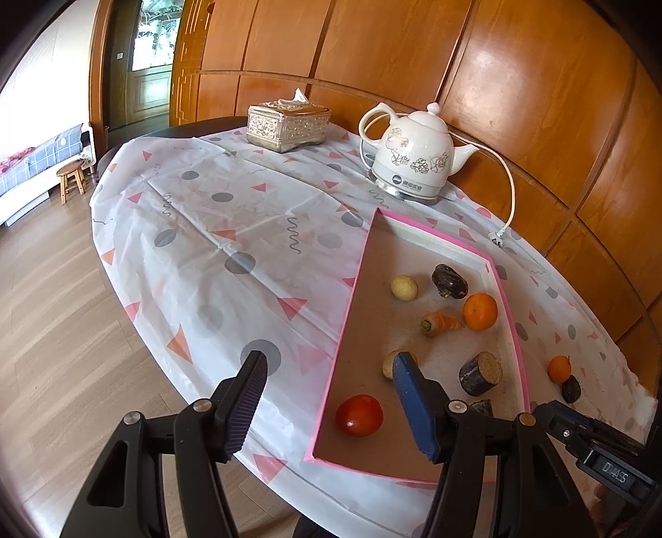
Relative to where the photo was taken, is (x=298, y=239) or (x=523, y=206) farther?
(x=523, y=206)

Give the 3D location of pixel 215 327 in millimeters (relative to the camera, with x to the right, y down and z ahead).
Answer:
(-91, 31, 188)

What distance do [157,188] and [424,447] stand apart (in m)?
0.421

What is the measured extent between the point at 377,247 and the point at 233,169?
0.921 feet

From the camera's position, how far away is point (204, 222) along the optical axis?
0.870 feet

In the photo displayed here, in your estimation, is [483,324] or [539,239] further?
[539,239]

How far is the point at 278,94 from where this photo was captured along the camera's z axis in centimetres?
64.3

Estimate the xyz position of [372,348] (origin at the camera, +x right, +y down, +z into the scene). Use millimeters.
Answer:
(36, 50, 203)

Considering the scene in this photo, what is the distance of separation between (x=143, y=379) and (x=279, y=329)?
2.092ft

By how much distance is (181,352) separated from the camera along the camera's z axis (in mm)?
185

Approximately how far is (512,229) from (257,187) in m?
0.535

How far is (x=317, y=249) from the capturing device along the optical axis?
279 millimetres

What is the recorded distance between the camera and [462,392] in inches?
7.51

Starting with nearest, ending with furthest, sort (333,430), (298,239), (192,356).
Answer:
(333,430), (192,356), (298,239)

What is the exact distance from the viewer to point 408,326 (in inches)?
8.95

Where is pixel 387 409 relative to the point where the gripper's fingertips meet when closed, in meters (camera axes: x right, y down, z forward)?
(0.044, 0.055, 0.039)

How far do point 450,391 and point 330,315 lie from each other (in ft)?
0.414

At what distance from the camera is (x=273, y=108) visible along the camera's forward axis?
414 mm

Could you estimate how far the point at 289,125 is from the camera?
43.5 cm

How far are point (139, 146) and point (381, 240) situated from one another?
484 millimetres

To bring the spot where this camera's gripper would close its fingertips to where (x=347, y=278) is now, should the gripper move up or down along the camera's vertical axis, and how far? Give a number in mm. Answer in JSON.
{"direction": "up", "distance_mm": 44}

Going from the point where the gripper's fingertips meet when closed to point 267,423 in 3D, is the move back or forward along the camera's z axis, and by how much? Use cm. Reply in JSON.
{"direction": "forward", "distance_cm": 2.8}

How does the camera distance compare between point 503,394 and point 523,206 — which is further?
point 523,206

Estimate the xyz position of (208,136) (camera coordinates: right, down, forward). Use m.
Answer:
(-0.295, -0.372, 0.492)

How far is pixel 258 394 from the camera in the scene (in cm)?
10.0

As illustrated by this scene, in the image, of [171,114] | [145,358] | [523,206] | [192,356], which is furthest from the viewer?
[171,114]

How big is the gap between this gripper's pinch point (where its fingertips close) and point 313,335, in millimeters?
73
